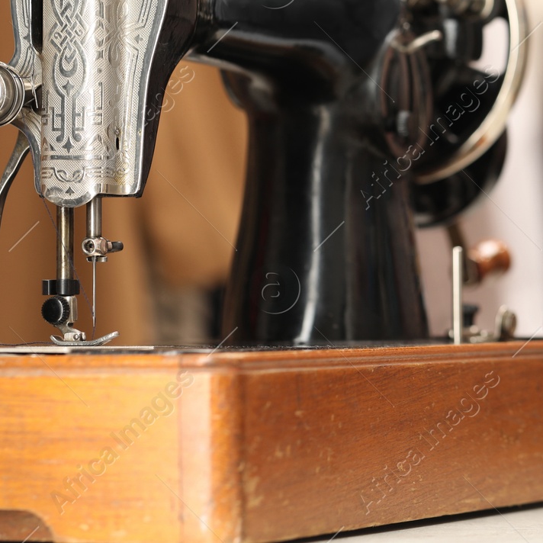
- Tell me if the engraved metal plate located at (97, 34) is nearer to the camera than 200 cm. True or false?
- true
